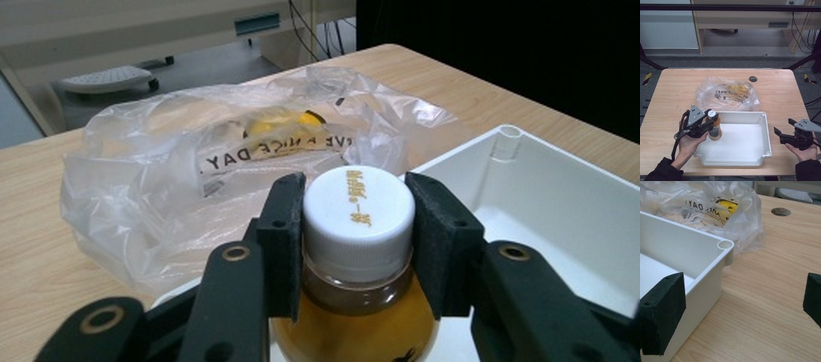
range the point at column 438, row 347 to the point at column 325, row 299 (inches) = 7.0
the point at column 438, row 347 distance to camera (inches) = 8.6
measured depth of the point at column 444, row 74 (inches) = 21.2
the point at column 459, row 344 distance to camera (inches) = 8.6
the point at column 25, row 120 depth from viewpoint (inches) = 45.0
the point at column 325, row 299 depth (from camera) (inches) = 3.2
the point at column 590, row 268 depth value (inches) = 10.1
